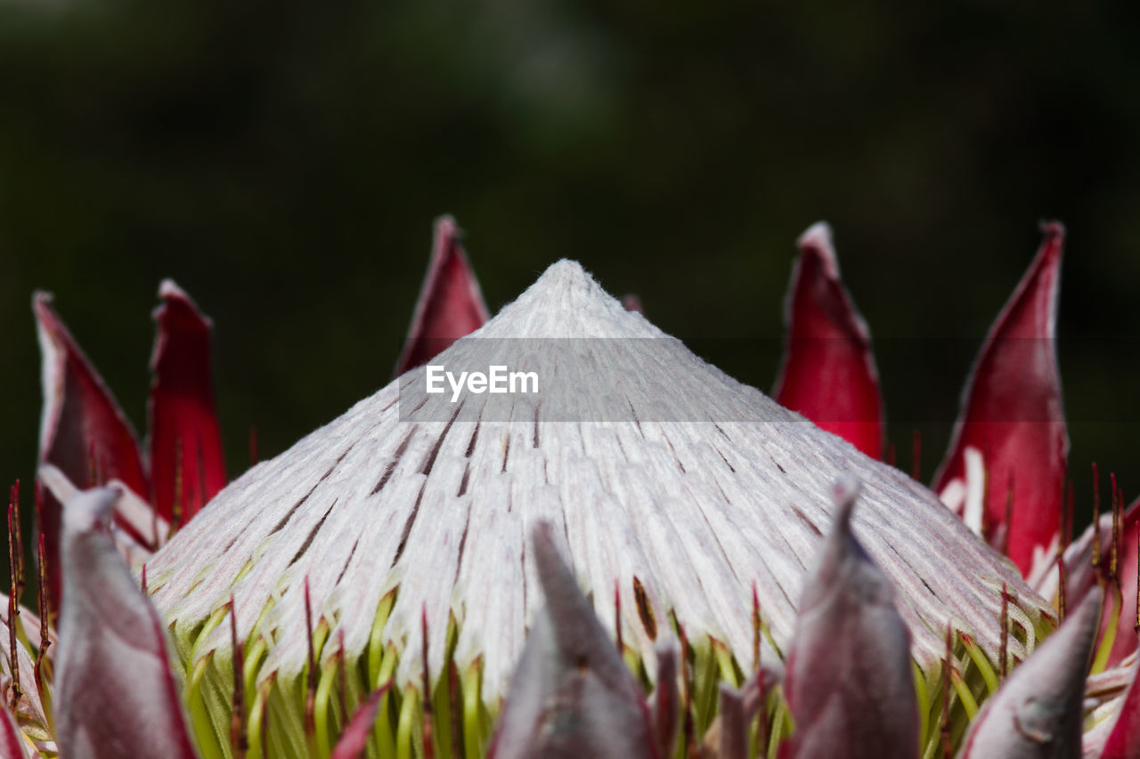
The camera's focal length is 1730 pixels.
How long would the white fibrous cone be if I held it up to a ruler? Approximately 73 mm.
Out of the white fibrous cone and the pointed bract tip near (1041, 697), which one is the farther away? I'd go with the white fibrous cone.
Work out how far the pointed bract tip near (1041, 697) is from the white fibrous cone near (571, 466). Estimated: 44 mm.
